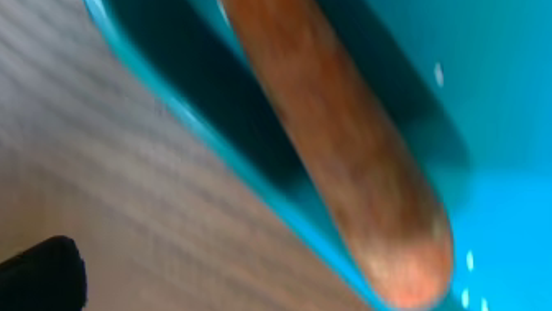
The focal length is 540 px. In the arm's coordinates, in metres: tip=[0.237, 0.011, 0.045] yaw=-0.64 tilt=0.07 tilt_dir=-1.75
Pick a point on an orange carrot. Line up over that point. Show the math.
Orange carrot: at (373, 186)
Where the gripper would land: (332, 164)
Gap right in the image ≈ 0.010 m
Gap up in the image ≈ -0.005 m
Image right, in the arm's axes = (cos(yaw), sin(yaw)) = (cos(-0.64), sin(-0.64)) = (0.802, -0.597)
Image up, in the arm's axes = (-sin(yaw), cos(yaw)) = (0.597, 0.802)
Move = gap right × image right + gap up × image up = 0.010 × (0.802, -0.597) + (-0.005) × (0.597, 0.802) = (0.005, -0.010) m
Target = tip + move = (0.237, 0.011) + (0.005, -0.010) = (0.242, 0.001) m
Distance to move = √(0.005² + (-0.010)²) = 0.011 m
Lined up to begin with (within 0.02 m)? 0.011 < 0.02, so yes
